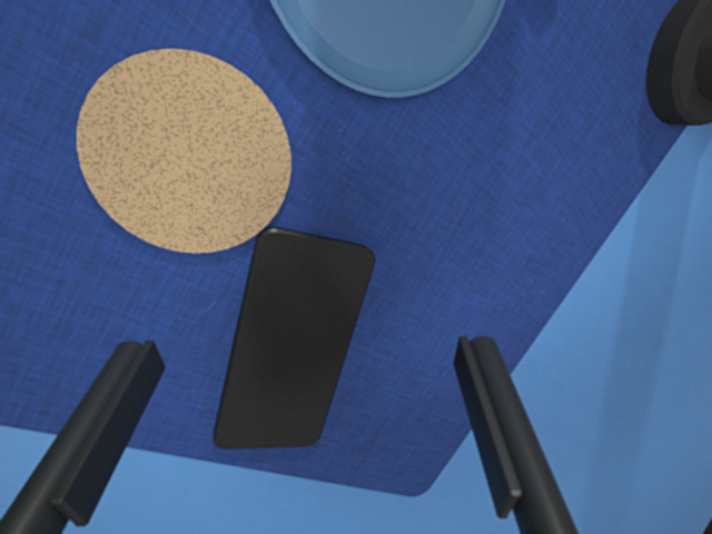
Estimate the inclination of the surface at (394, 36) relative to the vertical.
90°
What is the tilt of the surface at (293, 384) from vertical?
90°
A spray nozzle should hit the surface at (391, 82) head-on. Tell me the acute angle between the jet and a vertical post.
31°
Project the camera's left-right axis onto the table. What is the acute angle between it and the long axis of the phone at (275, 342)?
73°
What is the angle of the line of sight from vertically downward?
28°
